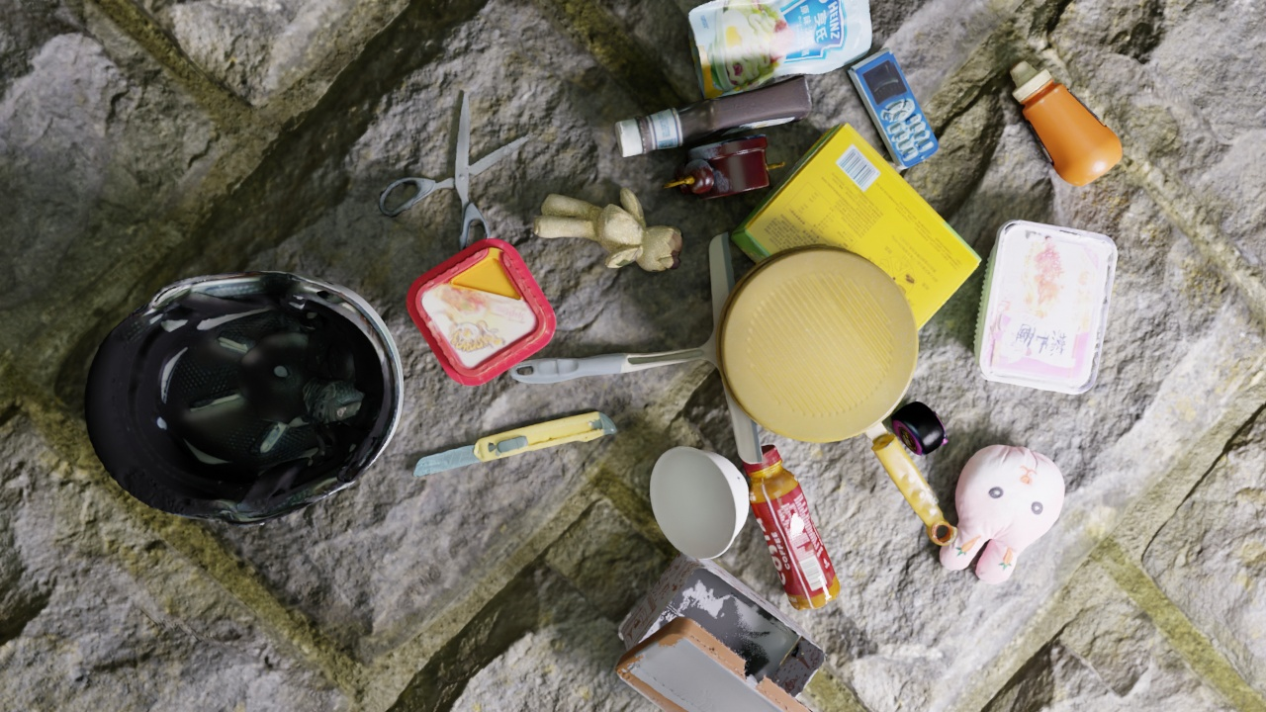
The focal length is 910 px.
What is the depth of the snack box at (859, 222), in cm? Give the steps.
Endpoints: (784, 179), (933, 316)
Real size ≈ 21.3 cm
Size in pixels = sqrt((933 - 784)^2 + (316 - 179)^2) = 202 px
Distance from the camera = focal length * real size / size in pixels = 910 * 21.3 / 202 = 96.0 cm
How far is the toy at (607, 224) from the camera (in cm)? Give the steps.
Endpoints: (546, 197), (679, 256)
Real size ≈ 15.0 cm
Size in pixels = sqrt((679 - 546)^2 + (256 - 197)^2) = 145 px
Distance from the camera = focal length * real size / size in pixels = 910 * 15.0 / 145 = 94.1 cm
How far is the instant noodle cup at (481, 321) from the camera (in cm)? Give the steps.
Endpoints: (446, 259), (513, 366)
Real size ≈ 12.4 cm
Size in pixels = sqrt((513 - 446)^2 + (366 - 259)^2) = 126 px
Distance from the camera = focal length * real size / size in pixels = 910 * 12.4 / 126 = 89.6 cm
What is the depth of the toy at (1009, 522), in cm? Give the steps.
Endpoints: (1025, 447), (980, 580)
Real size ≈ 15.5 cm
Size in pixels = sqrt((1025 - 980)^2 + (580 - 447)^2) = 140 px
Distance from the camera = focal length * real size / size in pixels = 910 * 15.5 / 140 = 100.8 cm
